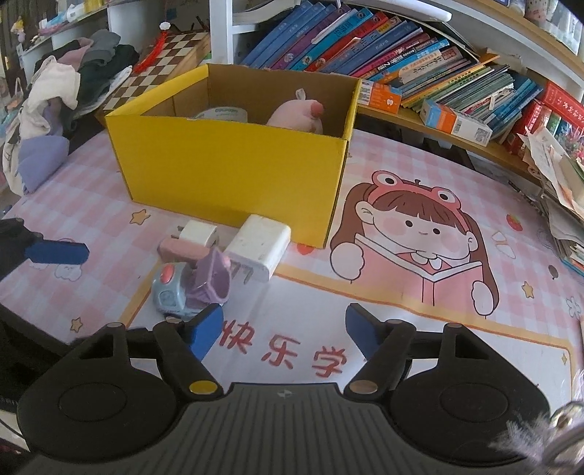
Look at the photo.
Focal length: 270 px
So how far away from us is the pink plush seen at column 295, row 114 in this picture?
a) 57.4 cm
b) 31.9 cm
b
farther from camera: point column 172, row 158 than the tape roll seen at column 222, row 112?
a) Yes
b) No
b
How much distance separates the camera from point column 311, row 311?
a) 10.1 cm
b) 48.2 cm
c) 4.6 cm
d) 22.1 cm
d
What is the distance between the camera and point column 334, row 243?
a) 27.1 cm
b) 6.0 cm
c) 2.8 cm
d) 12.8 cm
a
